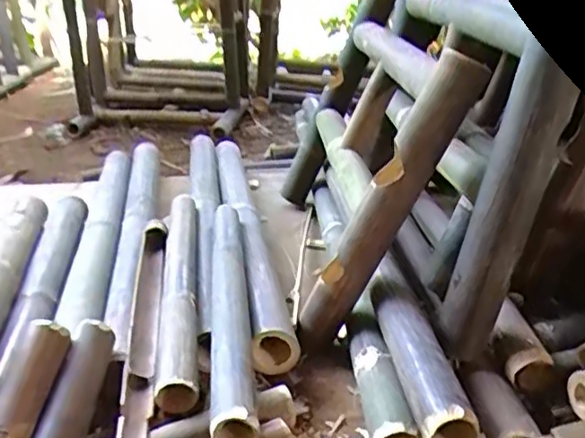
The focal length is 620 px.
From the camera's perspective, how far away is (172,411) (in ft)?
2.57

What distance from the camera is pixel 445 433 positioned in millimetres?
696

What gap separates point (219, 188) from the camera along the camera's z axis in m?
1.48

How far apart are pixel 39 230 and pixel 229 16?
4.732ft

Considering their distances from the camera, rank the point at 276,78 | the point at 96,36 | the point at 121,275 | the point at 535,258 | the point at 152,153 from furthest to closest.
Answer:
1. the point at 276,78
2. the point at 96,36
3. the point at 152,153
4. the point at 121,275
5. the point at 535,258

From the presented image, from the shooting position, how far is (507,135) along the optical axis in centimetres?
76.6

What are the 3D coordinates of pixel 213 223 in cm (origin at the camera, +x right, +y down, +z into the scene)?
(-15.7, 0.8, 123.4)

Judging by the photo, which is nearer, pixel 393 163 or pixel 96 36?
pixel 393 163

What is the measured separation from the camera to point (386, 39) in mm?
1126

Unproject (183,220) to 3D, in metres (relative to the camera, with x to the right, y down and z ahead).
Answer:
(-0.220, 0.003, 1.262)

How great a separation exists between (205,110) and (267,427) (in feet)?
6.80

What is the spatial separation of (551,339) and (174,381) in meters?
0.56

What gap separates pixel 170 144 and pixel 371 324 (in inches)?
64.75

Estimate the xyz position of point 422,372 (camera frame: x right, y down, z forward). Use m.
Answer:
(0.158, 0.186, 0.760)

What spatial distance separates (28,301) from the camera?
996 mm

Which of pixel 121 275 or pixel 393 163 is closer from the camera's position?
pixel 393 163

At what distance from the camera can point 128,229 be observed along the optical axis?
127.2cm

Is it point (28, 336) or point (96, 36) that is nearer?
point (28, 336)

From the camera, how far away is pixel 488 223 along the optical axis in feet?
2.63

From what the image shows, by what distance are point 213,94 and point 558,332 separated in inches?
79.59

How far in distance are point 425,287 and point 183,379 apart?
17.69 inches

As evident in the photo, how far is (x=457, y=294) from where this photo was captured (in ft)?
2.80

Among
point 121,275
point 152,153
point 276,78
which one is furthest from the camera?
point 276,78
